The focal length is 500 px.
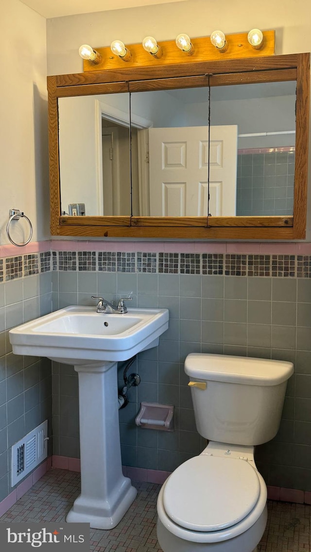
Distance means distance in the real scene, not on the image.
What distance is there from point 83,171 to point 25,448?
1346 mm

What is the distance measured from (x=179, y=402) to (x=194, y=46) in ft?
5.41

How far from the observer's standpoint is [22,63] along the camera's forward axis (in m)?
2.25

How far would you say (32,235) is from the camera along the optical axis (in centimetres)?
239

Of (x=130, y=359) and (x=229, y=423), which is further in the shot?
(x=130, y=359)

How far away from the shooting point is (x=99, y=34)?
2348 millimetres

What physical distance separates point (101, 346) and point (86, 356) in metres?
0.09

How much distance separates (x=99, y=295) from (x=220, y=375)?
785mm

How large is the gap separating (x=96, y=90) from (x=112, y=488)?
1803 millimetres

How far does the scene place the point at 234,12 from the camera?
215cm

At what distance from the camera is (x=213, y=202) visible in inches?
85.4

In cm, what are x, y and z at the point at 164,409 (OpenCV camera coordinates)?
(5, 66, 246)

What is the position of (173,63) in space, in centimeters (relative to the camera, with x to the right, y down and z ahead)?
(8, -95, 223)

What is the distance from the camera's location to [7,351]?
221 centimetres

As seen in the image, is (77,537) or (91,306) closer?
(77,537)

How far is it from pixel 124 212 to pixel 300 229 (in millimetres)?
788

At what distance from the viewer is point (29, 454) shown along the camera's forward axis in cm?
241

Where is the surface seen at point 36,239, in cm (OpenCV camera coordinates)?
(-58, -18, 243)

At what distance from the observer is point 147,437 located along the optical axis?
2.50 m

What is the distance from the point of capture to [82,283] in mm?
2537

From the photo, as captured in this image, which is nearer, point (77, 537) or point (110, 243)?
point (77, 537)
